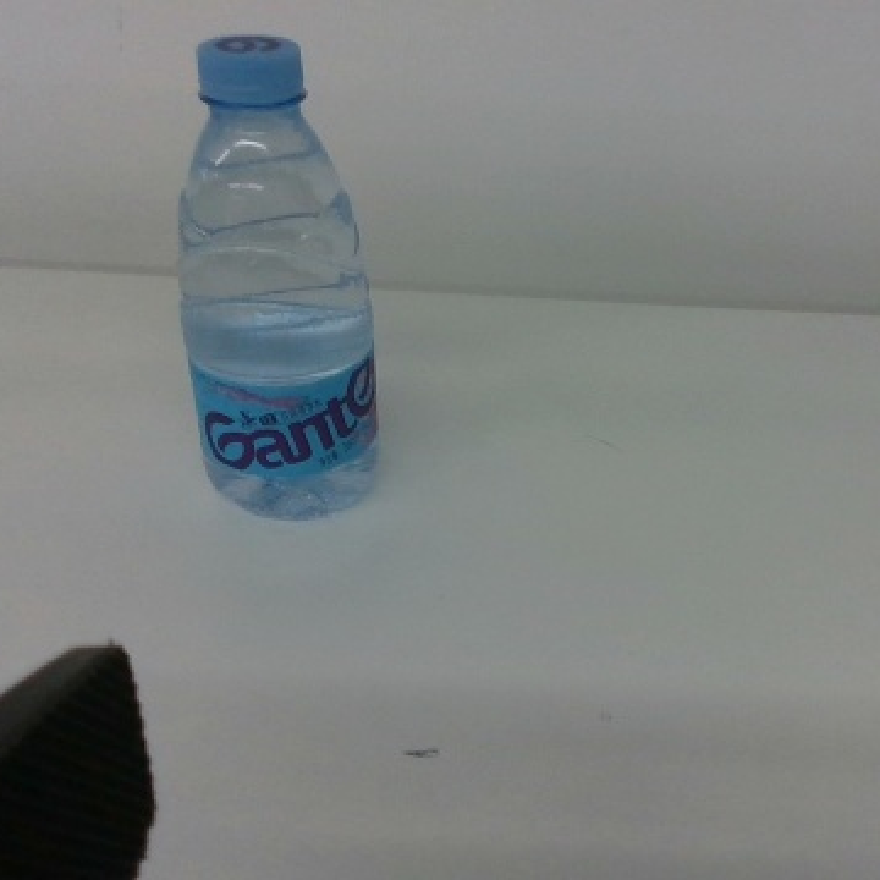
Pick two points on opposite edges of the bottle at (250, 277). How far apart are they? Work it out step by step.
Physical size ≈ 6.1 cm
Opposite edges: (179, 282), (362, 271)
Apparent size = √((362 - 179)² + (282 - 271)²) = 183 px
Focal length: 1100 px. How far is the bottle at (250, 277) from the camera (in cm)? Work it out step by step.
Depth = focal length × physical size / apparent size = 1100 × 6.1 / 183 = 36.7 cm
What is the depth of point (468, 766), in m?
0.321
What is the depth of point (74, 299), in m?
0.563
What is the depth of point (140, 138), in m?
0.605
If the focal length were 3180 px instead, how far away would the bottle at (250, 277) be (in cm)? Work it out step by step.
Depth = focal length × physical size / apparent size = 3180 × 6.1 / 183 = 106.0 cm
